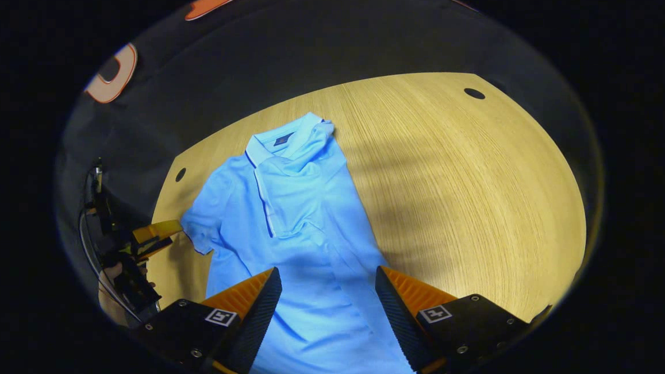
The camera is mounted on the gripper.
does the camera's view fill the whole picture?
no, it's a wide fisheye-style view with black around the edges.
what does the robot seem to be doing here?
it looks like it's handling or folding a piece of clothing.
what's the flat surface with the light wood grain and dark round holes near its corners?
a wooden table
I want to know how far the surface at (335, 255) is from the camera. Measure in inches. Reply in plain English.
The camera is separated from the surface at (335, 255) by 7.7in.
